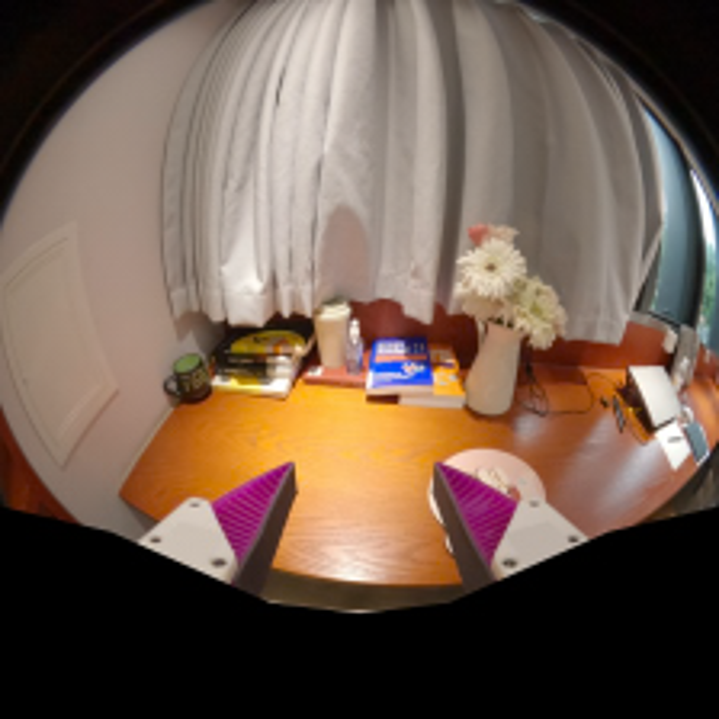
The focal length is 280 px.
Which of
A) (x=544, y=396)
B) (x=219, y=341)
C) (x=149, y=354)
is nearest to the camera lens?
(x=149, y=354)

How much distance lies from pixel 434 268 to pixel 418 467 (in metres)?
0.371

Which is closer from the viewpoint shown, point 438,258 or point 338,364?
point 438,258

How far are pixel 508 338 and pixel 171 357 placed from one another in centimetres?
76.5

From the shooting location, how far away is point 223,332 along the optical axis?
0.815m

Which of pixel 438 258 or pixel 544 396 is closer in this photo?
pixel 438 258

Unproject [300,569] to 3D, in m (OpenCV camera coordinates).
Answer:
(-0.087, 0.307, 0.314)

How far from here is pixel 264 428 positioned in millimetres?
557

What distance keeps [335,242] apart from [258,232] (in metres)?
0.154

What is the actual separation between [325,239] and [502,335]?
38.9 centimetres

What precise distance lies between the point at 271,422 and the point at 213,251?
0.376 meters

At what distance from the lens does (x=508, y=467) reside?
45.5 centimetres

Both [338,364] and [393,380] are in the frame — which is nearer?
[393,380]

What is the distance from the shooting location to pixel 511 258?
0.392 metres

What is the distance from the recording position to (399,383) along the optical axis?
60.1cm

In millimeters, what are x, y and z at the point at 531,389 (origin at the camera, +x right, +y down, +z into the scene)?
(456, 84, 646)

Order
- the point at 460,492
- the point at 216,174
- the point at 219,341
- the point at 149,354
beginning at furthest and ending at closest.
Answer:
the point at 219,341 → the point at 149,354 → the point at 216,174 → the point at 460,492

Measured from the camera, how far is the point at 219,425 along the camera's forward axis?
0.559 metres

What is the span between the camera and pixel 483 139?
0.383 m

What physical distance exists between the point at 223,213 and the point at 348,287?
0.324 m

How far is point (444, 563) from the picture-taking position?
0.317 metres

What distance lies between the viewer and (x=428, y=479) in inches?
17.88

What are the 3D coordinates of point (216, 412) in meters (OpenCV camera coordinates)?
(-0.337, 0.126, 0.591)
